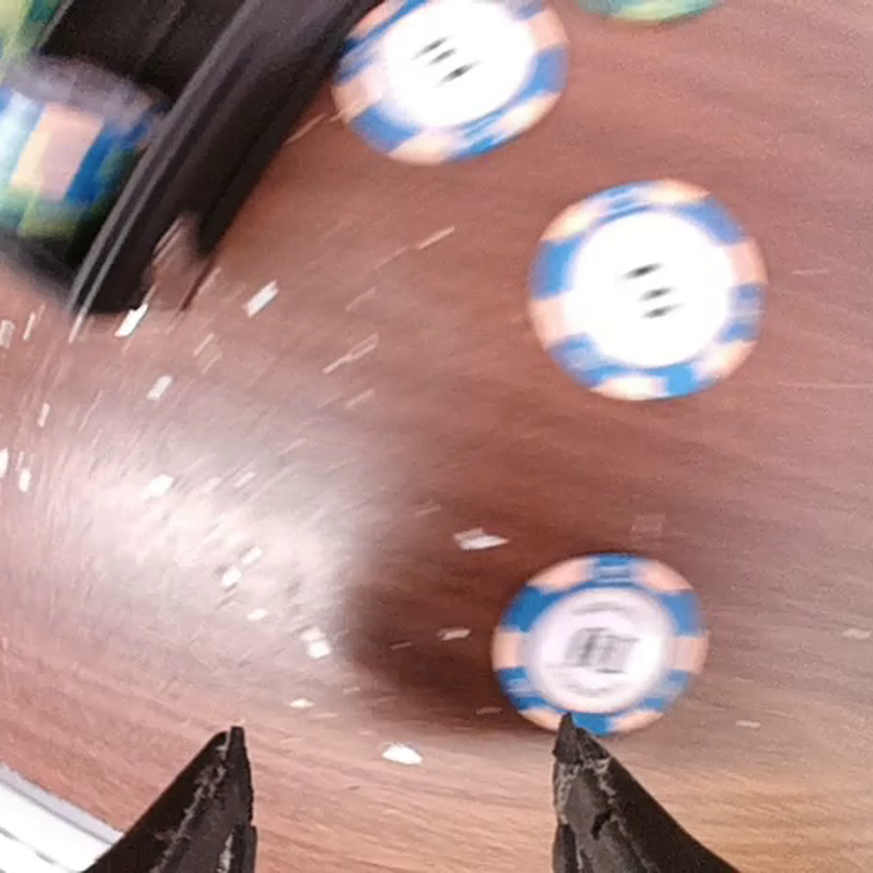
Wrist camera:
Input: To steer the gripper away from the blue-and-white poker chip at column 646, row 280, which vertical direction in the image is correct?
(A) down (B) up
Output: (A)
Input: i'm wondering: would 90 mm forward leave the fingertips short of the blue-and-white poker chip at column 646, row 280?
(A) Yes (B) No
Output: (B)
Input: Direction in the image for moving the blue-white poker chip at column 597, row 641 to the blue-and-white poker chip at column 646, row 280? Pick up or down.
(A) down (B) up
Output: (B)
Input: From the camera's view, does the gripper sit left or right of the blue-white poker chip at column 597, row 641?
(A) left (B) right
Output: (A)
